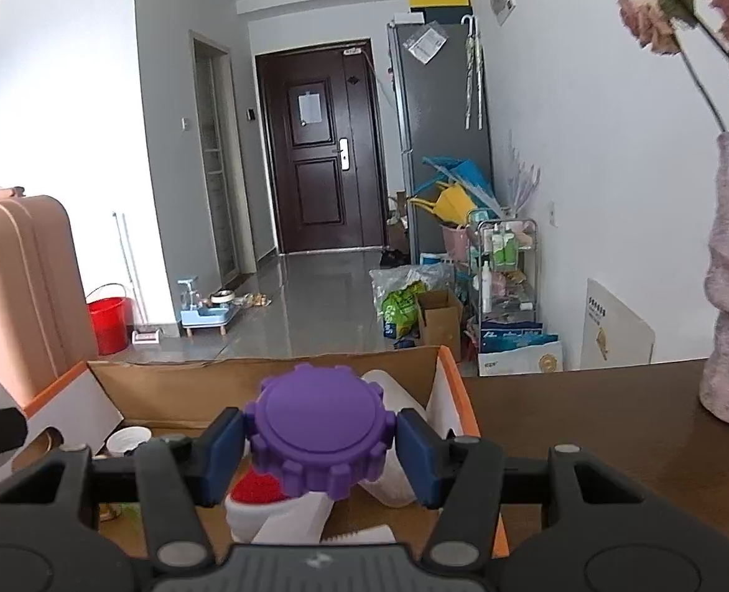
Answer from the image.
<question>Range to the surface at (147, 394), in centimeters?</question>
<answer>Around 38.3 cm.</answer>
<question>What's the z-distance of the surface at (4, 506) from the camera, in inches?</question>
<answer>Around 2.0 in.</answer>
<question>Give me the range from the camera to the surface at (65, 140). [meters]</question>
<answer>Around 2.391 m.</answer>
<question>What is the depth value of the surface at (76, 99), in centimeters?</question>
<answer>Around 230.7 cm.</answer>
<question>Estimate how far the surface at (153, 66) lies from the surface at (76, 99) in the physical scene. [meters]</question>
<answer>Around 0.544 m.</answer>
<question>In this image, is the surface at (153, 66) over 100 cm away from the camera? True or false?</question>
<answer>True.</answer>
